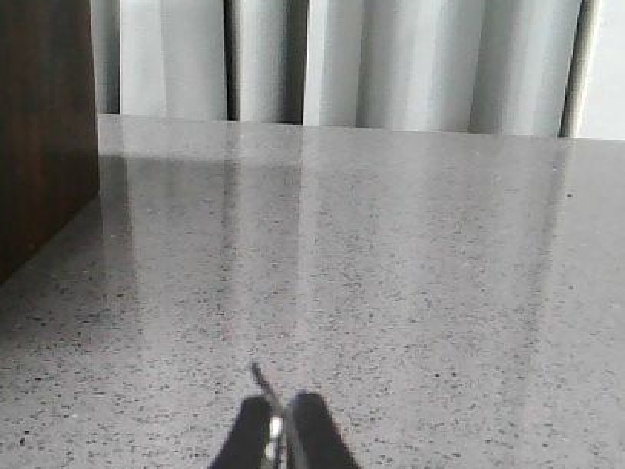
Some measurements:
What's the distance to the point at (131, 442) from the camera position? Use inches. Number only. Answer: 10.6
What's the depth of the point at (20, 460) in this frame? Use inches. Number only. Answer: 10.1
Say how much deeper the point at (595, 133) sits than the point at (312, 411). Use inches. Number only. Answer: 25.2
What is the distance between the point at (595, 133) and the point at (312, 411), measured point to point? Use inches. Number only. Answer: 27.9
